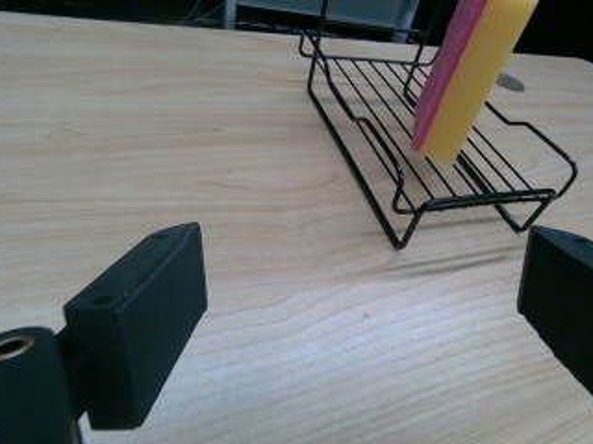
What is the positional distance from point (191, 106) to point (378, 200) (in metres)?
0.164

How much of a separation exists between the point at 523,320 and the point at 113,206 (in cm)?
25.2

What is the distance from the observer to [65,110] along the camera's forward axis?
0.953ft

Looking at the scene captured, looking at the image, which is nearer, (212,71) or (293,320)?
(293,320)

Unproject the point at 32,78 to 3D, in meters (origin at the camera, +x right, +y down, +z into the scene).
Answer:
(-0.194, -0.106, 0.309)

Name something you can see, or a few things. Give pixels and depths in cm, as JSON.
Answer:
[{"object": "sponge", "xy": [473, 74], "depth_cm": 22.4}, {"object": "rack", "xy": [451, 174], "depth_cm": 32.3}]

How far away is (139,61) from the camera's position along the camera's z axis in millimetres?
352

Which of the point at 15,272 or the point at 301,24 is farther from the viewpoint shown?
the point at 301,24

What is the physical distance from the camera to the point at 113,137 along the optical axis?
28.0 cm

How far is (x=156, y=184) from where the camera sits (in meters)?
0.258

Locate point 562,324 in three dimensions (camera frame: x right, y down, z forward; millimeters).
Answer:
(54, 21, 78)

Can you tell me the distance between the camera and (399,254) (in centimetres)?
25.3

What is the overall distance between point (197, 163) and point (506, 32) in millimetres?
202

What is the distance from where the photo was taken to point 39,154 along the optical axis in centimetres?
25.7

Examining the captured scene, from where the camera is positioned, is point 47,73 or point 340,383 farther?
point 47,73

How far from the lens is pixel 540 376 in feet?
0.685

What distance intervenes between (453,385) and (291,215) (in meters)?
0.135

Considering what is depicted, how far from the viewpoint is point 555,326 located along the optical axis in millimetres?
80
